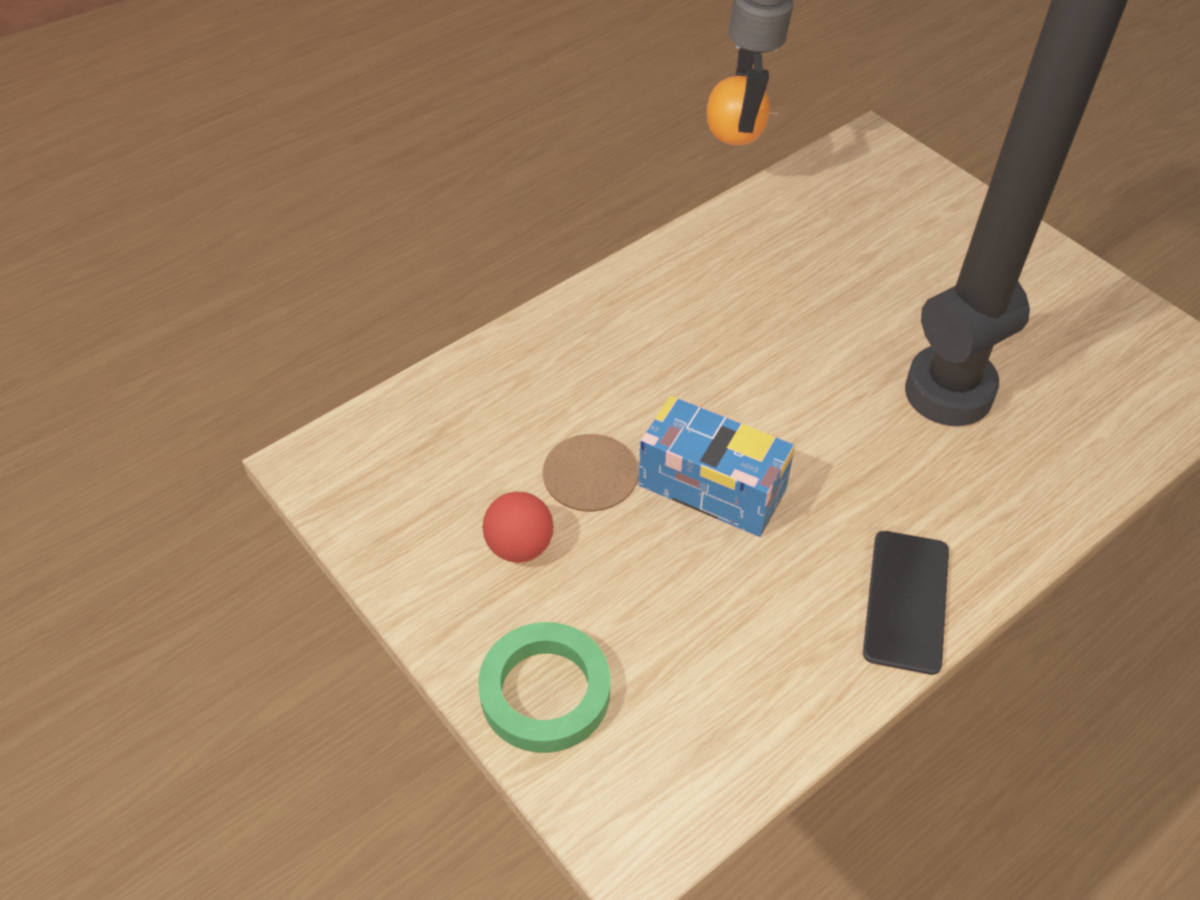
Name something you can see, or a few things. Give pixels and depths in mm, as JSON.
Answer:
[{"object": "phone", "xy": [907, 603], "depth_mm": 1119}]

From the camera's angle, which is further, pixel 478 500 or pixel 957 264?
pixel 957 264

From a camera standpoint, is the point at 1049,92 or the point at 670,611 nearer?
the point at 1049,92

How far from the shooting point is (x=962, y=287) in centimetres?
115.1

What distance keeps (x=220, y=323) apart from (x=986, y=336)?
6.117ft

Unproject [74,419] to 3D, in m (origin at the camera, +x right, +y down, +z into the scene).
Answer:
(-1.047, -0.061, 2.437)

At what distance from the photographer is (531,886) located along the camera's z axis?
1.858 meters

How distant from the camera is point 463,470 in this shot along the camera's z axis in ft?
4.023

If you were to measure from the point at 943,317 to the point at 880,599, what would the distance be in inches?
11.00

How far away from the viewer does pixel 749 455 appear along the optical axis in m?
1.145

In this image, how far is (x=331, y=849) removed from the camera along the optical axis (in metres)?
1.895

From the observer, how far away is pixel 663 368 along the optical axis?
1311 mm

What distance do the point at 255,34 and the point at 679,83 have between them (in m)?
1.147

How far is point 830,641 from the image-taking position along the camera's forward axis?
1104mm

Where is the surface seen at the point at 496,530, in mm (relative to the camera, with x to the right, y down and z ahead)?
(-94, 73, 1114)

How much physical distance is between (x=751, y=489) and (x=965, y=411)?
266 mm

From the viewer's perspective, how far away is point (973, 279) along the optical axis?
113.1 cm

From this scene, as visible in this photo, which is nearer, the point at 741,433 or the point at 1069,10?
the point at 1069,10
